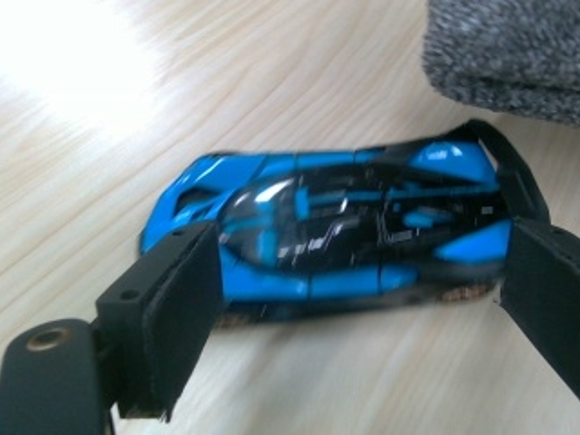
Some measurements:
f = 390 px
Straight-line distance, the grey knitted cloth located at (566, 62) to the blue toy car located at (339, 232): 9 centimetres.
Straight-line distance, the point at (48, 165) to the point at (434, 142): 17 centimetres.
Straight-line distance, the point at (430, 160) to the point at (405, 232): 4 centimetres.
Straight-line distance, the point at (401, 111) to the point at (281, 343): 13 centimetres.
The distance from the camera to the grey knitted cloth located at (566, 62) is 11 centimetres.
The camera is separated from the blue toy car located at (339, 232) by 13 centimetres.
The depth gap between the point at (281, 343) and the farther point at (48, 165) is 4 centimetres.
The camera depth at the point at (434, 142) is 15 centimetres.
